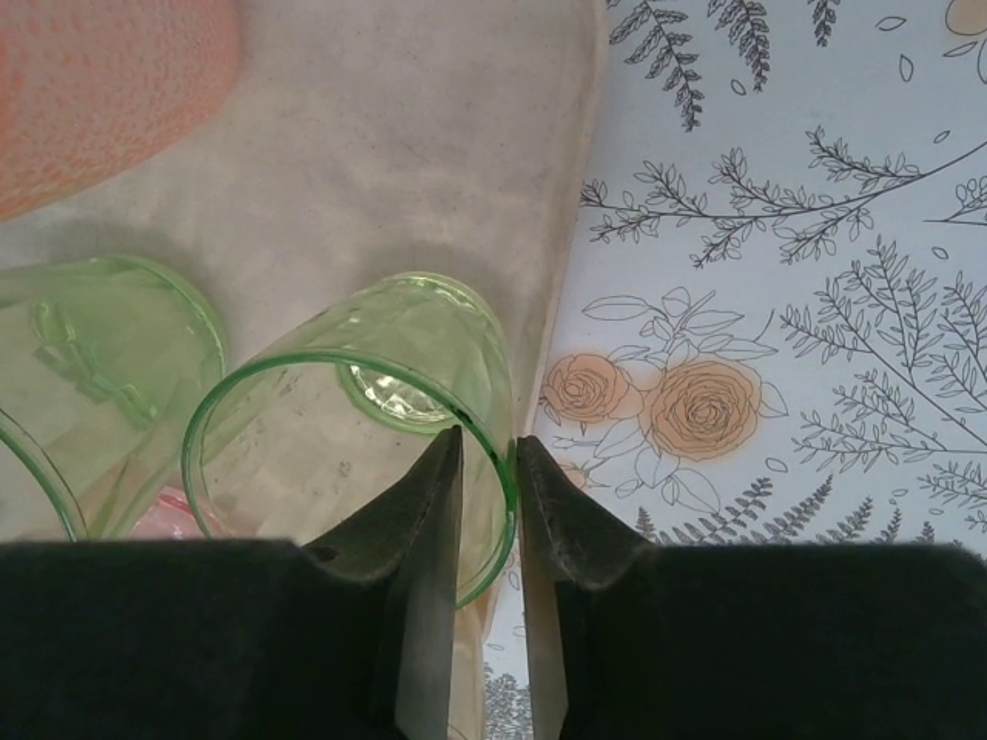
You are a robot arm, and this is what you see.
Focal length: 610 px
Is the green tumbler at column 111, row 358 right of the gripper or left of it? Reply in plain English.
Left!
does the tool need to go right to center on the pink tumbler at column 108, row 80
No.
how far do I still have to push forward to be even with the pink tumbler at column 108, row 80
Reply in plain English.
Approx. 1 inch.
Tell me the distance from the viewpoint to the green tumbler at column 111, row 358. Reply in plain English.
Around 6 inches.
